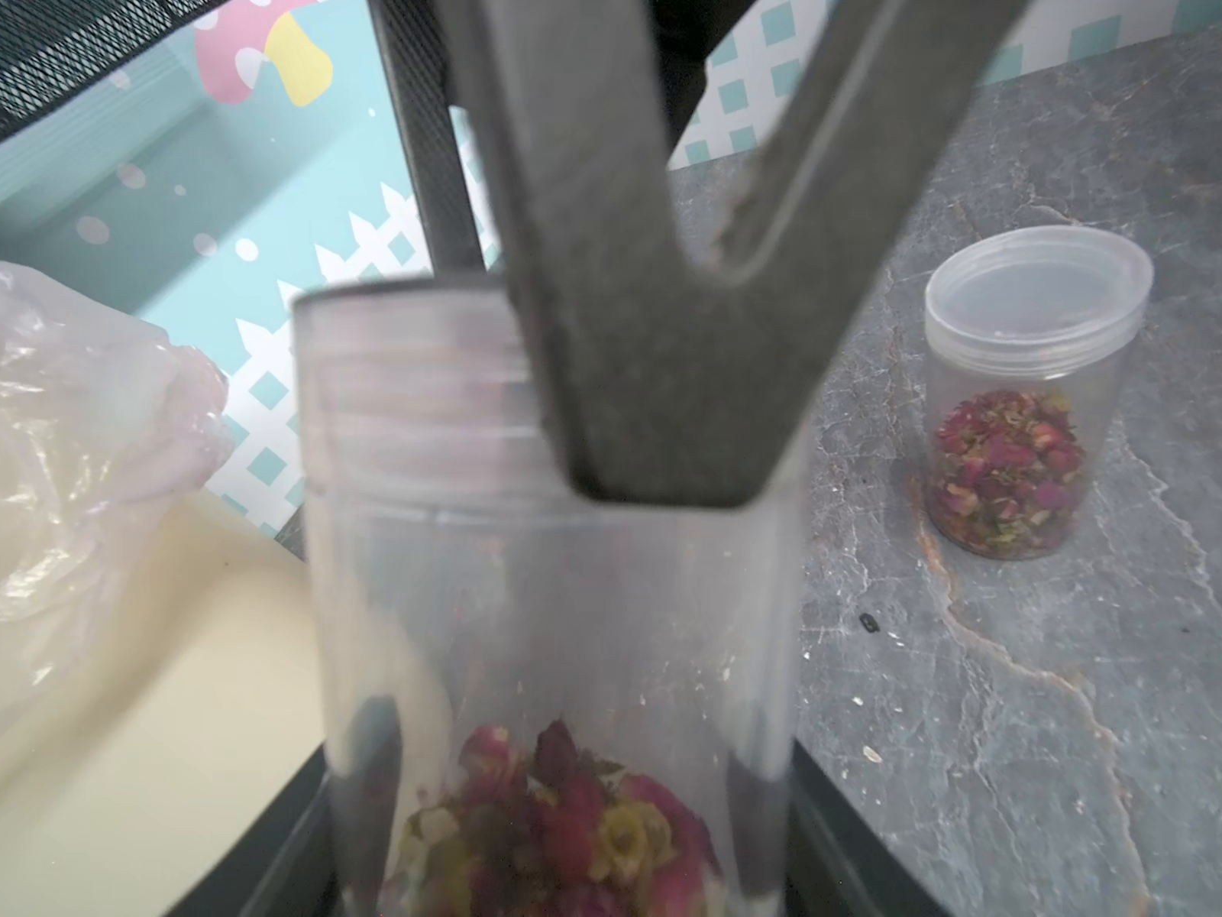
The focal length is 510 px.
(1) Rotate the picture 90 degrees clockwise: which edge, bottom or top, is the jar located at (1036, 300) now closer to?
Solution: bottom
(2) Would cropping away the right half of this picture keep the jar in view?
Solution: no
(3) If the dried flower tea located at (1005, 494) had to be moved to sit on the centre marker, should it go left or right?
Solution: left
(4) For someone behind the camera facing the same way, is the dried flower tea on their left-hand side?
Solution: no
